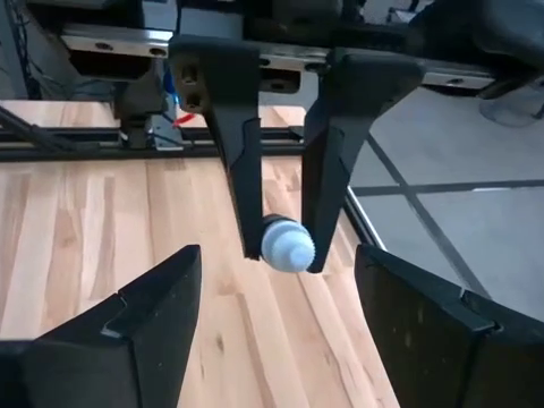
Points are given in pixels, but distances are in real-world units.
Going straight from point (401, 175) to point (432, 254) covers 0.6 m.
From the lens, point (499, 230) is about 2.2 m away.
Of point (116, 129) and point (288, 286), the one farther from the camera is point (116, 129).
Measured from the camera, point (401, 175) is 2.3 m away.
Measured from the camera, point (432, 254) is 1.9 m away.
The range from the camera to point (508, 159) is 2.8 m.
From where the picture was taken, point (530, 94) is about 3.3 m away.
